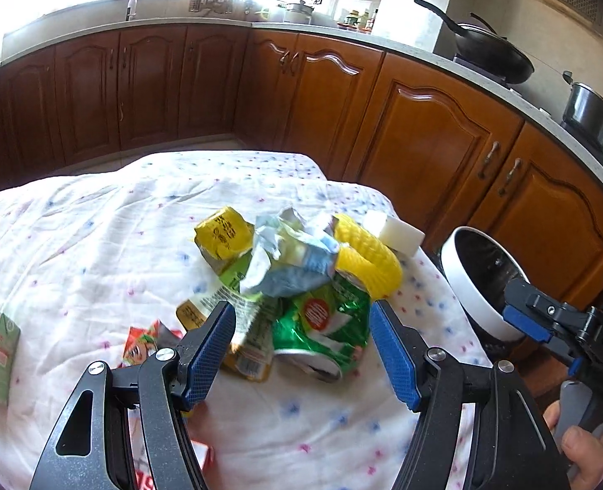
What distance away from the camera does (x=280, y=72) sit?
0.952 m

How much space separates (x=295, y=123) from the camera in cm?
99.2

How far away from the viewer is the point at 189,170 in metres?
0.419

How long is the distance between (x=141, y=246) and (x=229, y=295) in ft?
0.379

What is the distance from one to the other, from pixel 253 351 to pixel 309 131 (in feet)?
3.092

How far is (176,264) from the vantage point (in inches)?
8.61

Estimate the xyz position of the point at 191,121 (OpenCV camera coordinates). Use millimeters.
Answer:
(-618, -688, 1218)

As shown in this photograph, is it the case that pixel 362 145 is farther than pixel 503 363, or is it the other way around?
pixel 362 145

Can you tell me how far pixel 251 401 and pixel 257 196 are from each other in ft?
0.767

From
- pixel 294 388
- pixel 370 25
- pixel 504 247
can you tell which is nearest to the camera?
pixel 294 388

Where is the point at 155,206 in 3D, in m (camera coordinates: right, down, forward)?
(-0.169, -0.043, 0.261)

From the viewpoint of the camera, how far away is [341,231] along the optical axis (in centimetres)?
20.8

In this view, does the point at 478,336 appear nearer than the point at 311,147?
Yes

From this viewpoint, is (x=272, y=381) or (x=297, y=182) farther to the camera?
(x=297, y=182)

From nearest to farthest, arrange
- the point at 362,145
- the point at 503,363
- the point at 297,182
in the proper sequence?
the point at 503,363 < the point at 297,182 < the point at 362,145

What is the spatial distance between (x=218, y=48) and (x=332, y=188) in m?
1.222

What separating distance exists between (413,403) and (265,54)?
1352mm

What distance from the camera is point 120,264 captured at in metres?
0.198

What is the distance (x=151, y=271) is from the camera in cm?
20.5

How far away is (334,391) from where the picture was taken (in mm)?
171

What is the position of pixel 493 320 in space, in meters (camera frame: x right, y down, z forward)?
(0.222, 0.088, 0.225)

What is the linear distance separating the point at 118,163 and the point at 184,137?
412 mm

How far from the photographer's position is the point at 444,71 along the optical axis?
0.470m
